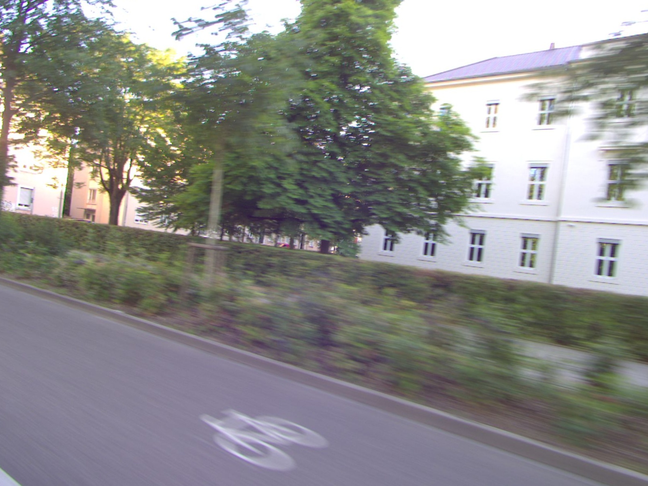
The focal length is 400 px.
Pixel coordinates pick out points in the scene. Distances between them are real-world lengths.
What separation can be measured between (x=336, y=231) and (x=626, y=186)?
39.0 feet

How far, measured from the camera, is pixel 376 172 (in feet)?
51.8

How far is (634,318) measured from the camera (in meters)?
8.34

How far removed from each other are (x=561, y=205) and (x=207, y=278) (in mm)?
22160

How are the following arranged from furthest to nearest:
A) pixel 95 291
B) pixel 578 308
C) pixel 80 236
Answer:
pixel 80 236, pixel 578 308, pixel 95 291

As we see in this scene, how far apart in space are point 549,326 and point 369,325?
5667 mm

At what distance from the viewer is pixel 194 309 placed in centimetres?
750

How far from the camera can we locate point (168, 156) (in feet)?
68.8

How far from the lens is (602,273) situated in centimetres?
2150

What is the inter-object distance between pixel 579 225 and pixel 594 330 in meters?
15.8

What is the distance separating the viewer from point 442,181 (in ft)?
51.4

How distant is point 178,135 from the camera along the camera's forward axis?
297 inches

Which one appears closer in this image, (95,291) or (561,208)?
(95,291)

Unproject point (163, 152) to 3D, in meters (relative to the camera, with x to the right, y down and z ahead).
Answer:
(-8.60, -4.65, 21.52)

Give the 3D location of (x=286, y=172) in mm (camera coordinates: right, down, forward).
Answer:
(-1354, -2475, 14613)

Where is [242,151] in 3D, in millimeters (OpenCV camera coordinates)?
(-1460, -1582, 7203)

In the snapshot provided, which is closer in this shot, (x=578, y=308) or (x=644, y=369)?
(x=644, y=369)

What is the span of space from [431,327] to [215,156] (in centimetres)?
500

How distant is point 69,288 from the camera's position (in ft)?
28.3

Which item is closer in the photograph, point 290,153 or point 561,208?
point 290,153

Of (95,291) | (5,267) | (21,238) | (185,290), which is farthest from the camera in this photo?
(21,238)

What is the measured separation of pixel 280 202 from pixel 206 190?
3.64m

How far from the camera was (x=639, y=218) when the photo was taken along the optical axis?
67.9 ft
